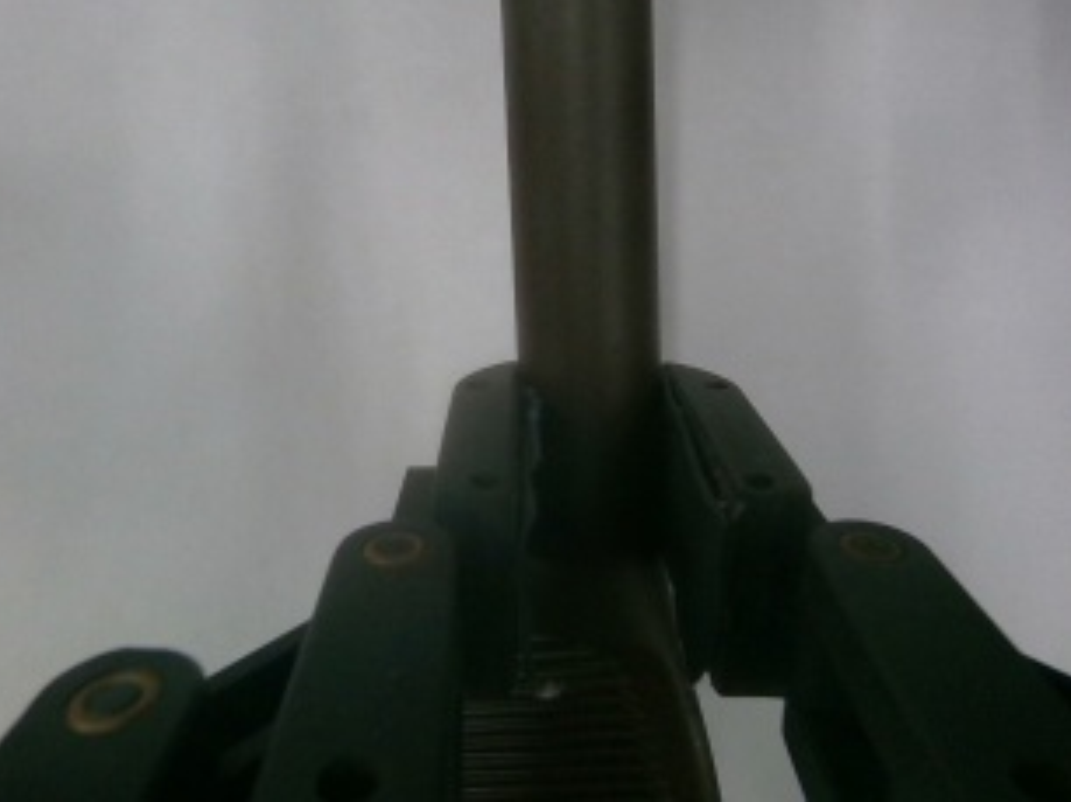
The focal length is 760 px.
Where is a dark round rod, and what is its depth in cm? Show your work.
Location: (575, 5)
Edge pixels: (516, 259), (656, 255)
Apparent span = sqrt((656 - 516)^2 + (259 - 255)^2) = 140 px
Physical span: about 1.5 cm
Depth = focal length * physical span / apparent span = 760 * 1.5 / 140 = 8.1 cm
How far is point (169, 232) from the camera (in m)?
0.180
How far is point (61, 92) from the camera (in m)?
0.182
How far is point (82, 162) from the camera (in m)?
0.181
